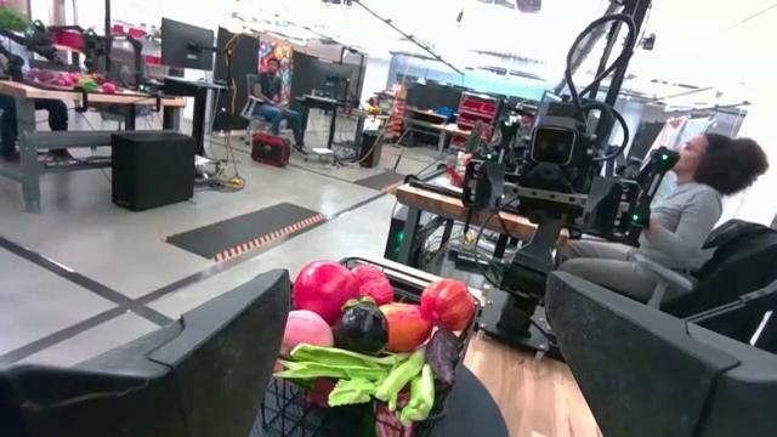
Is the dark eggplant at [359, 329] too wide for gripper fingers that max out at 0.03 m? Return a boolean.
true
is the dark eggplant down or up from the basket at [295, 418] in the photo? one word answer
up
